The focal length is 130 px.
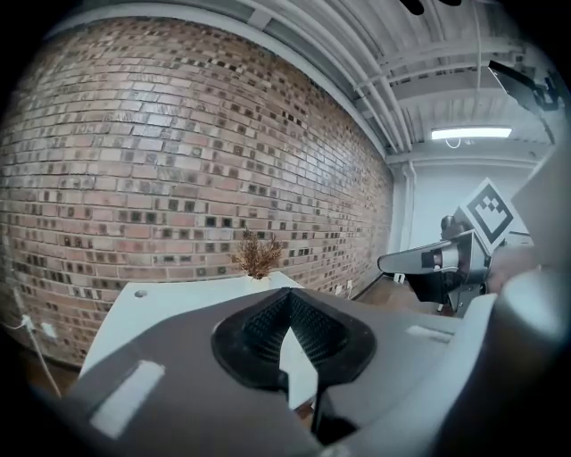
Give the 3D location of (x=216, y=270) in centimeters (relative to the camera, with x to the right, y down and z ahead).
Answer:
(-34.3, 21.8, 59.3)

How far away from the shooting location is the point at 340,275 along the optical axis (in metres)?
1.315

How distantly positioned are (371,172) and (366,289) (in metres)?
1.842

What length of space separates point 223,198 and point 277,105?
0.675m

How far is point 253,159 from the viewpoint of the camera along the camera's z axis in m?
0.647

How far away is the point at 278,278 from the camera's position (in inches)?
28.44

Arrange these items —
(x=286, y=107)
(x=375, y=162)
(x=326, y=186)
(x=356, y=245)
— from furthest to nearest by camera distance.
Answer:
(x=375, y=162) > (x=356, y=245) > (x=326, y=186) > (x=286, y=107)

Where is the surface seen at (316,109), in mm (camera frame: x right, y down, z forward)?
(237, -951, 876)

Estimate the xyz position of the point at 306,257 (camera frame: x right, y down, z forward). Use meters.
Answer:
(0.142, 0.229, 0.961)

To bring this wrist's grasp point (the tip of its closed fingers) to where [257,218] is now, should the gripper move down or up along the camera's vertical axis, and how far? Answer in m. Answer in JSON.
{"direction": "up", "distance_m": 0.096}

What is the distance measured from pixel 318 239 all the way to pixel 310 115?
0.962m

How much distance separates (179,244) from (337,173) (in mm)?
1222

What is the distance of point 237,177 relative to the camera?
0.610m

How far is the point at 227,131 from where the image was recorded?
21.41 inches

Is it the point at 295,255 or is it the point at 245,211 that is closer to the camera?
the point at 245,211

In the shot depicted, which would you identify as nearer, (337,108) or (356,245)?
(337,108)

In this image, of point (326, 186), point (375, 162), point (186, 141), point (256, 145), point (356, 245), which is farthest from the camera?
point (375, 162)

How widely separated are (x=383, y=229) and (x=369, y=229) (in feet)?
2.488

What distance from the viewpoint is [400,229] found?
8.064 feet

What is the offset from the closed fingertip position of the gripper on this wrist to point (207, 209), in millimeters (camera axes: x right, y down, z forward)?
(-362, -129, 436)

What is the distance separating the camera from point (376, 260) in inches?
81.95

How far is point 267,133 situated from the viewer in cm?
66.8

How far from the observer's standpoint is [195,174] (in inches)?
19.49

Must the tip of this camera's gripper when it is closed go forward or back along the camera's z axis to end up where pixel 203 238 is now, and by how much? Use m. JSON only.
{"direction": "forward", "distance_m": 0.439}

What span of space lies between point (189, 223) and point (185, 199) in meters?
0.105

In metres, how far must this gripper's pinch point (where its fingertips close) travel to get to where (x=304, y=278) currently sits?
0.939

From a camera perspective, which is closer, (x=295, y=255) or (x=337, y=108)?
(x=295, y=255)
